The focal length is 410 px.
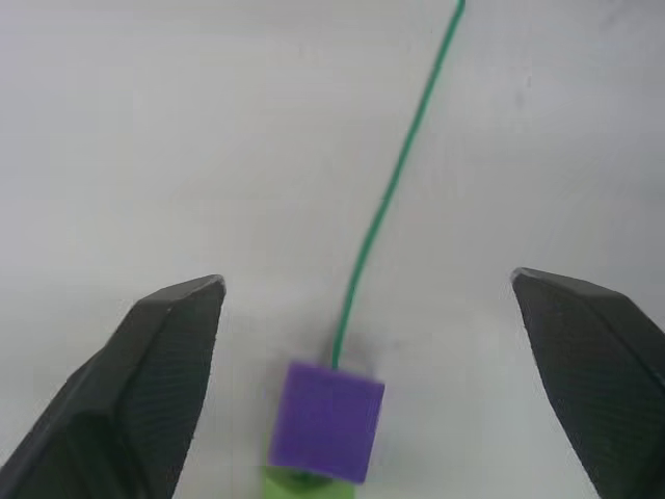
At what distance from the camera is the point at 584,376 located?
0.236ft

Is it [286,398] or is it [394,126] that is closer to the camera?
[286,398]

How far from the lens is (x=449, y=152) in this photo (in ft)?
0.52

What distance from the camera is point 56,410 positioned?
58 millimetres

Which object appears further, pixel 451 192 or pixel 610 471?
pixel 451 192

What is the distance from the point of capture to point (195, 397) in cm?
7.4

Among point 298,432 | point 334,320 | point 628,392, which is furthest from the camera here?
point 334,320

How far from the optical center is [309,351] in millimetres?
137

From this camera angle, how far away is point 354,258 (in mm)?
149

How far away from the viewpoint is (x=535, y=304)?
0.09 meters

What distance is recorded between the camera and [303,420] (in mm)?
115

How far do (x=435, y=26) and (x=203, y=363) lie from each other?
0.17m

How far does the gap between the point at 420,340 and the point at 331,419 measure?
40 millimetres

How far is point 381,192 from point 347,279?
36 mm

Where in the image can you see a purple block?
[325,421]

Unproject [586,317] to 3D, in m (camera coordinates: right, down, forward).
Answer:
(0.045, 0.012, 0.073)

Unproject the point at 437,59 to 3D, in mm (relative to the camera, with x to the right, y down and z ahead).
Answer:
(44, -80, 172)

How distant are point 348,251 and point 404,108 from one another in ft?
0.21
